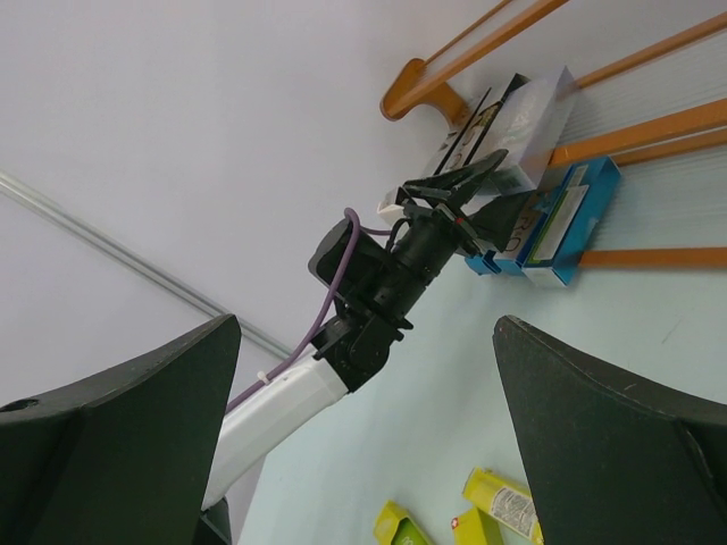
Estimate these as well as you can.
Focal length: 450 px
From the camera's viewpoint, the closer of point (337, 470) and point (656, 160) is point (656, 160).
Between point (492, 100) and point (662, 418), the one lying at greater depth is point (492, 100).
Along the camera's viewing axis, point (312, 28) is 645mm out.
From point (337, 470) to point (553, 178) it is 571mm.
